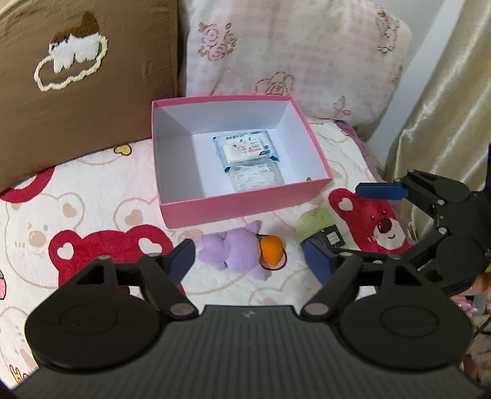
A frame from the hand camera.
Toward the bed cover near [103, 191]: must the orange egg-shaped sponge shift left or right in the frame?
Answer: left
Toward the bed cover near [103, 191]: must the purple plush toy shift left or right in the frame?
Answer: left
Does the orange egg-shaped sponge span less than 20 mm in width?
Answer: no
